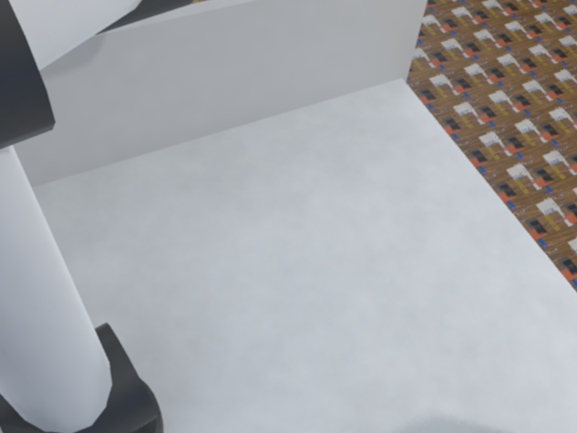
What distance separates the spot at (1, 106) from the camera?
Along the camera's viewing axis, the spot at (1, 106) is 255 mm out.
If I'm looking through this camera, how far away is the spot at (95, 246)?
The spot at (95, 246) sits 851 mm from the camera.
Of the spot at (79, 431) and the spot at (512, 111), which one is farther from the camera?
Between the spot at (512, 111) and the spot at (79, 431), the more distant from the lens is the spot at (512, 111).
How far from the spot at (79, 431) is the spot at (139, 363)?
The estimated distance from the spot at (79, 431) to the spot at (139, 363) is 192 mm.
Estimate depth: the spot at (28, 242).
The distance from the camera to the spot at (28, 242) comes out to 360 mm.
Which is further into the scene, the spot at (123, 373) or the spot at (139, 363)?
Of the spot at (123, 373) and the spot at (139, 363), the more remote from the camera is the spot at (139, 363).
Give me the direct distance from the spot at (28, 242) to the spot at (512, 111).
The actual distance between the spot at (28, 242) and the spot at (512, 111) is close to 2288 mm.
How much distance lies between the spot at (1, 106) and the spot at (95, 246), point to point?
From the spot at (1, 106) to the spot at (95, 246) it is 618 mm.
